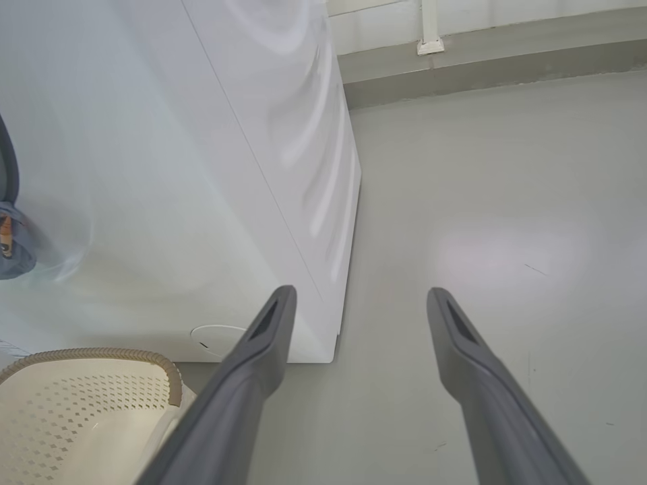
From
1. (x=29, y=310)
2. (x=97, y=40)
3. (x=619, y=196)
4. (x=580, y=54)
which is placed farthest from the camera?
(x=580, y=54)

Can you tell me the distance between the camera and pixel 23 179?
0.265m

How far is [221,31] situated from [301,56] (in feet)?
0.532

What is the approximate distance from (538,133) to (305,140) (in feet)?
1.746

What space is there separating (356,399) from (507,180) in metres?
0.450

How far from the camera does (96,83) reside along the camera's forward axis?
172 millimetres

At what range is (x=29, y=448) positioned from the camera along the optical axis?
0.408 m

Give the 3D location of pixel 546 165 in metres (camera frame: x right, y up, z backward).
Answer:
(0.404, 0.140, -0.564)

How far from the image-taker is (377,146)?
743 millimetres

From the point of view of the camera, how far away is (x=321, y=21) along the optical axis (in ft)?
1.469

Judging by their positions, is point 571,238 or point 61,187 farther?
point 571,238

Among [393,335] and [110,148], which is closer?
[110,148]

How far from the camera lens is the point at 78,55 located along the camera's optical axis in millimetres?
162

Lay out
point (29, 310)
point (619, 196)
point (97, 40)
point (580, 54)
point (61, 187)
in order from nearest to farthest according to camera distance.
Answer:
1. point (97, 40)
2. point (61, 187)
3. point (29, 310)
4. point (619, 196)
5. point (580, 54)

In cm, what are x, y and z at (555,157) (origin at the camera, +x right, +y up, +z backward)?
(42.8, 15.7, -57.1)

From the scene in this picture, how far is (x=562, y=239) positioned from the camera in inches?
17.91

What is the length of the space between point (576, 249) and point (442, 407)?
0.971 feet

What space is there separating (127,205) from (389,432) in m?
0.336

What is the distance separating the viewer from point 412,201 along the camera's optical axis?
0.594 meters

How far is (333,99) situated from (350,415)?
16.63 inches

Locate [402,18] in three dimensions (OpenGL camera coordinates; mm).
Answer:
(212, 599, -856)

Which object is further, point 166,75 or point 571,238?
point 571,238

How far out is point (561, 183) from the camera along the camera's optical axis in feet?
1.722
